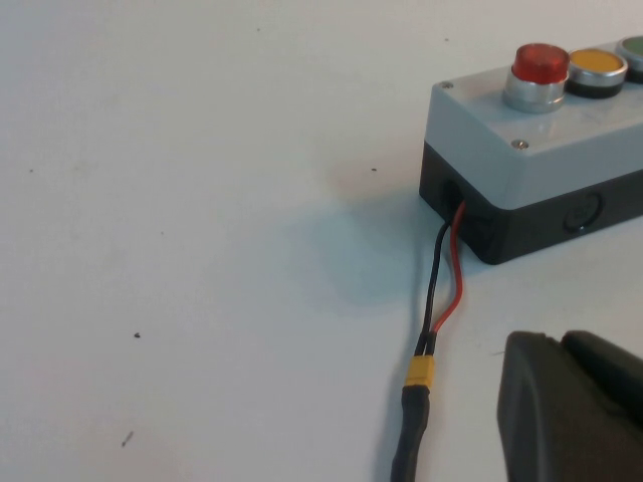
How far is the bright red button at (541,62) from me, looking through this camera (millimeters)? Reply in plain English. Roughly 272 mm.
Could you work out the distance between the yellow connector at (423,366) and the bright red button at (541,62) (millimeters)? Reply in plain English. They're about 144 mm apart.
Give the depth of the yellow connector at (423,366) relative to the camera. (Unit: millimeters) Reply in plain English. Roughly 253 mm.
